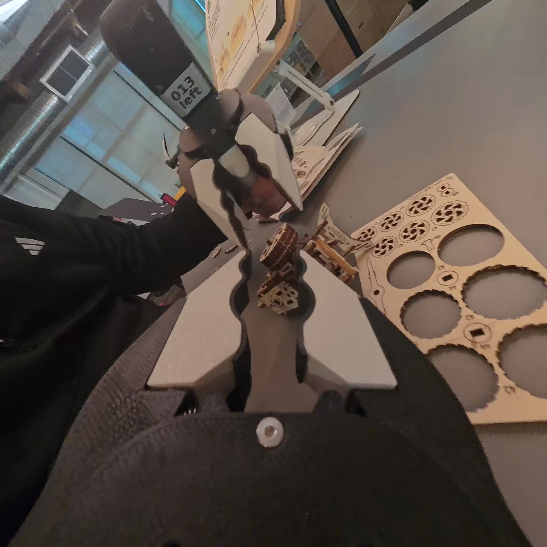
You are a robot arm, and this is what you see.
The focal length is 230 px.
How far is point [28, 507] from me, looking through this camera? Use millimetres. 179 mm
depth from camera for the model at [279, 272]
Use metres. 0.162 m
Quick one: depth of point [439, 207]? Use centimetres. 17.5 cm
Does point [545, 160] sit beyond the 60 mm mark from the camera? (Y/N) Y
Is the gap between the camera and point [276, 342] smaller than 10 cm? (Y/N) N
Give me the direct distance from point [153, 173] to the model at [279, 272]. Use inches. 223.0 in
